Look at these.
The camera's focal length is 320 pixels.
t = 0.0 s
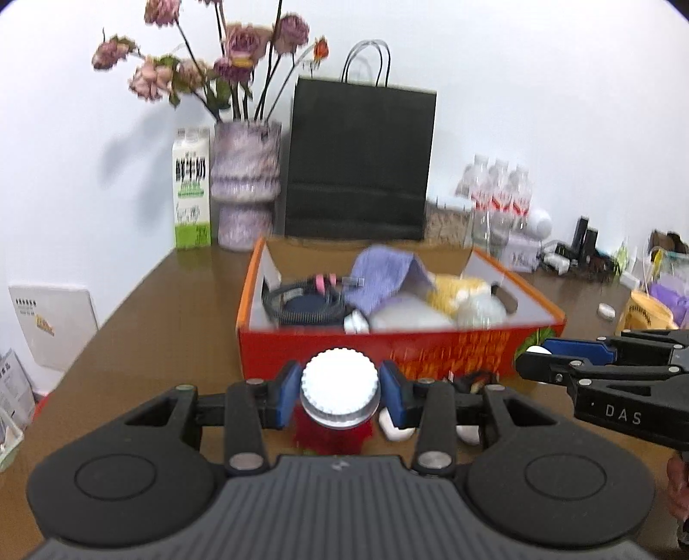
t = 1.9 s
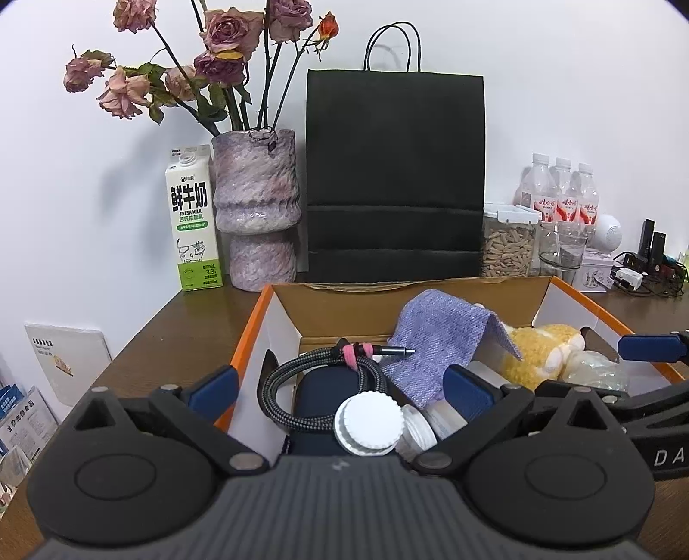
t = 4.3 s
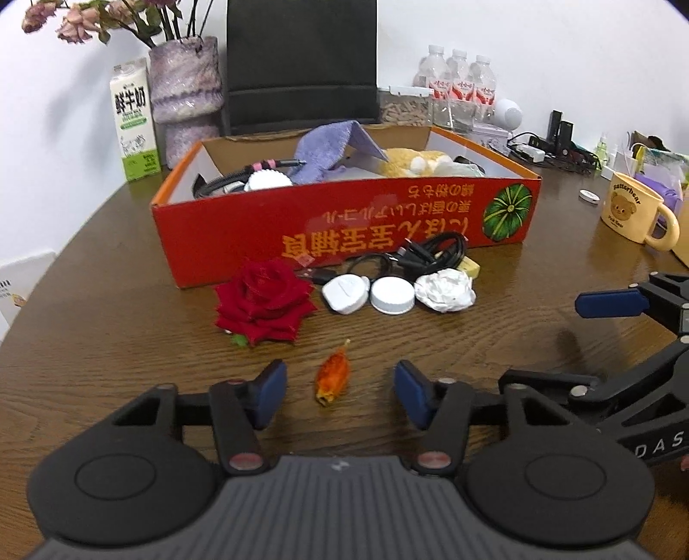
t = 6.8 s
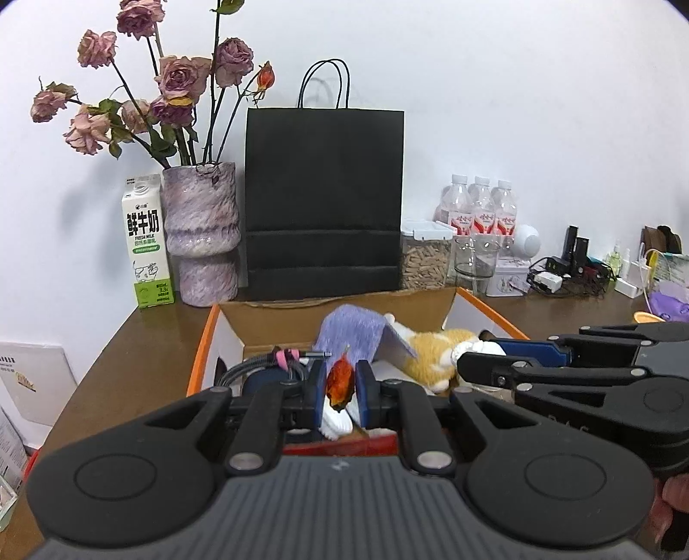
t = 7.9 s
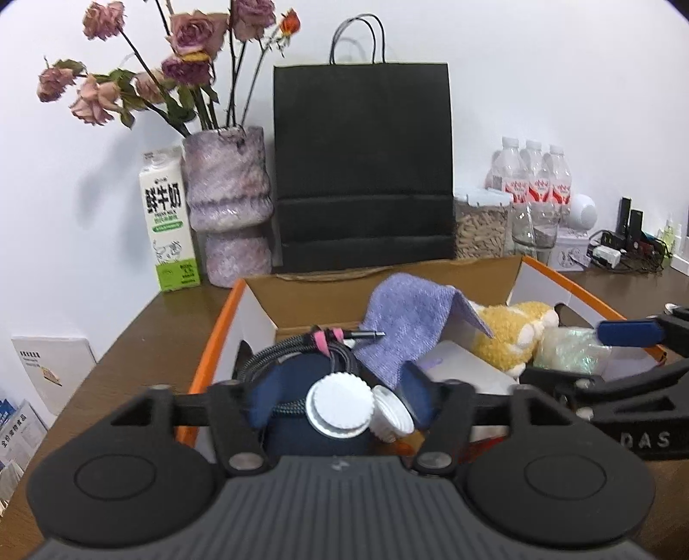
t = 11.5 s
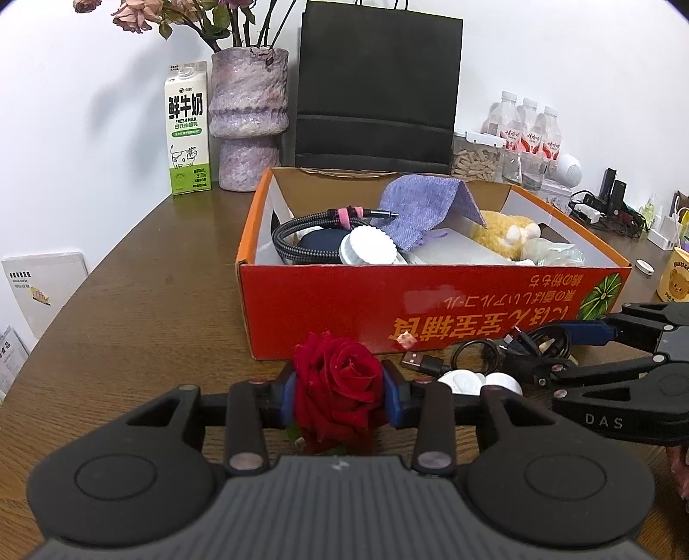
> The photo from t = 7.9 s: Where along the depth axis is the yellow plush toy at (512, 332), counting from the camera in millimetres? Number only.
231
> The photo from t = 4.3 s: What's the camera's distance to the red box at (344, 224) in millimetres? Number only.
228
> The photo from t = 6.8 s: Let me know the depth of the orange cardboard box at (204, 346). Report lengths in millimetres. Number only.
280
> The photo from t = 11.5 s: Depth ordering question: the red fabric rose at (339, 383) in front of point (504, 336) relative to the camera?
yes
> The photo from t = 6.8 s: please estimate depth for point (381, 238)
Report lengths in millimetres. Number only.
529
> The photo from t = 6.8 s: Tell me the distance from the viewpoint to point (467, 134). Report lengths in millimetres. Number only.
595
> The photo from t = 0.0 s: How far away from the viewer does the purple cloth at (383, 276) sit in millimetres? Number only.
360
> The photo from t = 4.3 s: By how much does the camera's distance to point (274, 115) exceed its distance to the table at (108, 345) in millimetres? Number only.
301
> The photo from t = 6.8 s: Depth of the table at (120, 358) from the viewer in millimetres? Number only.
365
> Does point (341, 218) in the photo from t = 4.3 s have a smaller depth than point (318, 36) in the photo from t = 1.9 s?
yes
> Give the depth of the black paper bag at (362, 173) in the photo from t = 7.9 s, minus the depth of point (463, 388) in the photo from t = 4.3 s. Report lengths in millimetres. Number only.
333
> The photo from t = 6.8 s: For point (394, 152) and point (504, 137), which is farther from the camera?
point (504, 137)
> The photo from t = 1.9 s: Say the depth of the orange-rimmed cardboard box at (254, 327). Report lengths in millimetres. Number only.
241
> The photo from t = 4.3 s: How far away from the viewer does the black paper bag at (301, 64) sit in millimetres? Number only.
439
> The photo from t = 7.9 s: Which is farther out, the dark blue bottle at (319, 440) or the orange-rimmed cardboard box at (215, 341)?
orange-rimmed cardboard box
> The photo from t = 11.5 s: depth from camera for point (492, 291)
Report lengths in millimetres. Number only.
188
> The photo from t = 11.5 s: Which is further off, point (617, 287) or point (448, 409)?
point (617, 287)
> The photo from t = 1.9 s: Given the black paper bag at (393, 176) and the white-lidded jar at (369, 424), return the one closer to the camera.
white-lidded jar
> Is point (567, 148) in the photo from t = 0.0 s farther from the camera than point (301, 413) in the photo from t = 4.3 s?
yes
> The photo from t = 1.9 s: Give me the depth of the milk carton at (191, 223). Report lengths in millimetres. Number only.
458
